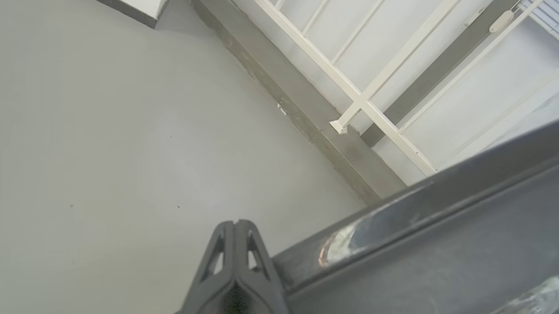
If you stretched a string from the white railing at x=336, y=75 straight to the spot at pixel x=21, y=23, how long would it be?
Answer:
Around 1.13 metres.
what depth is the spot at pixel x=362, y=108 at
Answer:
Around 1.43 metres.
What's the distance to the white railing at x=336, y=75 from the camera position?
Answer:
Around 1.44 metres.
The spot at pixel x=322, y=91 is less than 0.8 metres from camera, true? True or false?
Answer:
False.
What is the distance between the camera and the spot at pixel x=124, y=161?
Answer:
Around 0.85 metres.
